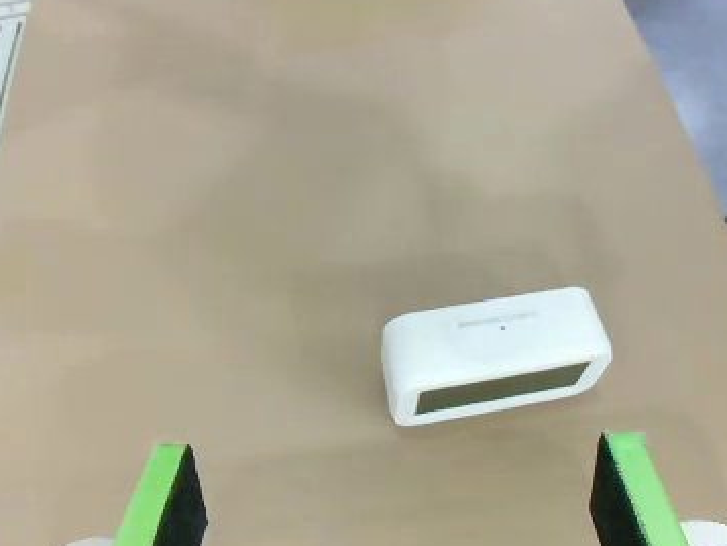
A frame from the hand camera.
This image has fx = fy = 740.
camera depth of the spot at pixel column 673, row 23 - 199.0 centimetres
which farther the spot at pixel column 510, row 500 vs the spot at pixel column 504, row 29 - The spot at pixel column 504, row 29
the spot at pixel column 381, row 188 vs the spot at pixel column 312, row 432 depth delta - 9.4 centimetres
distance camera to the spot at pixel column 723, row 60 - 192.7 centimetres
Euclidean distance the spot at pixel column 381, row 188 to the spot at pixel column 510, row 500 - 25.1 centimetres
